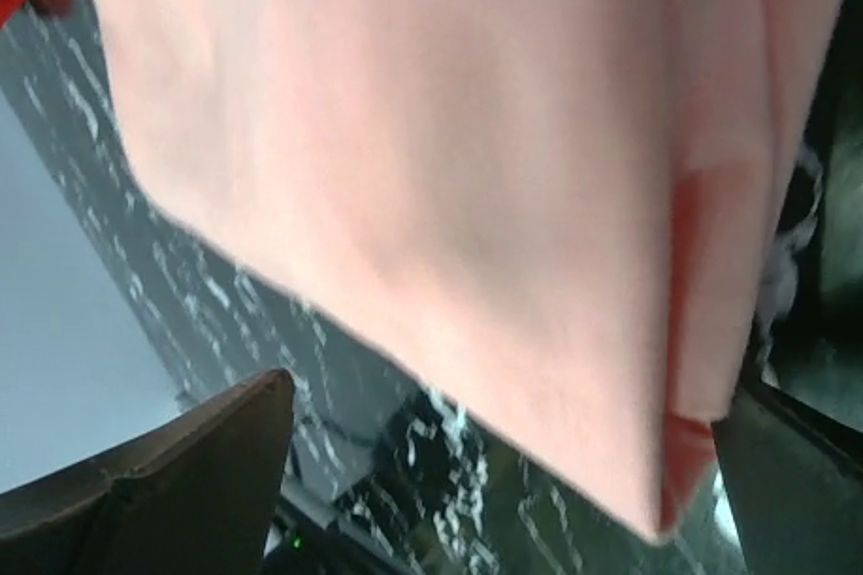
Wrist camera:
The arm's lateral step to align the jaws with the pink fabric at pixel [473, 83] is 0.4 cm to the left.
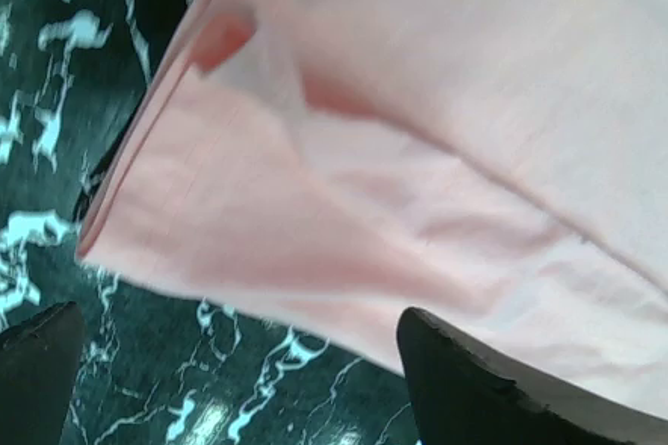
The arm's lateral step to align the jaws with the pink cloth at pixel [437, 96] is 8.1 cm to the right.
